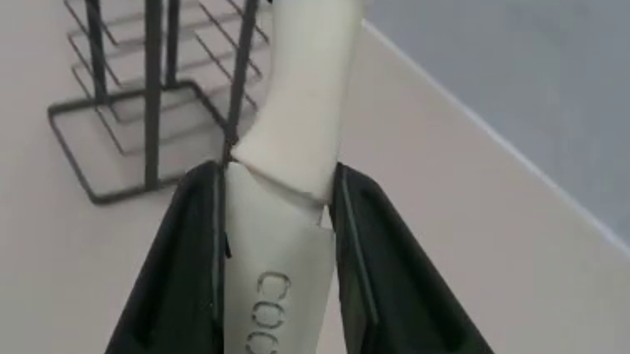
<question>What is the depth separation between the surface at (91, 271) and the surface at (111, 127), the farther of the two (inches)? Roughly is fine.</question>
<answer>5</answer>
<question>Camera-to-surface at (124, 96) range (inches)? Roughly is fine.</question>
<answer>22</answer>
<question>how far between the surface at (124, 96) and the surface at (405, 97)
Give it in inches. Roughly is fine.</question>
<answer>13</answer>
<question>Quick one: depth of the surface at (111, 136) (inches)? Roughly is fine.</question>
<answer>21</answer>
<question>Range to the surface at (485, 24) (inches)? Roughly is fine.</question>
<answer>25</answer>
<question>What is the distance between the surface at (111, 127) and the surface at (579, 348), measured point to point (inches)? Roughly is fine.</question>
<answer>20</answer>
